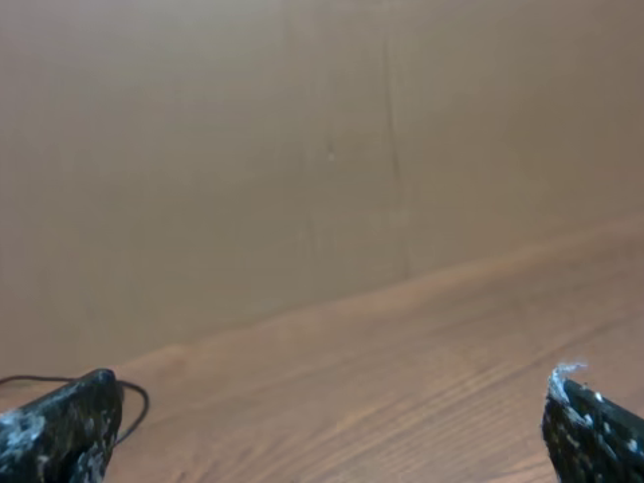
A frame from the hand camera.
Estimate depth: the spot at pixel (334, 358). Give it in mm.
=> About 537 millimetres.
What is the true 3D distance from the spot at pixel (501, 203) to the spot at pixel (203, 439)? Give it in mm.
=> ~569 millimetres
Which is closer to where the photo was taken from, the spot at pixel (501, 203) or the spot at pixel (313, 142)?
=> That would be the spot at pixel (313, 142).
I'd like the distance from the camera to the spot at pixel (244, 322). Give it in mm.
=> I'd estimate 662 millimetres.
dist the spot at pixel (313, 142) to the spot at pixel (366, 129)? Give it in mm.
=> Approximately 82 millimetres.
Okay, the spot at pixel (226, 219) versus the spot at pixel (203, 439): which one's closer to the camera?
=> The spot at pixel (203, 439) is closer.
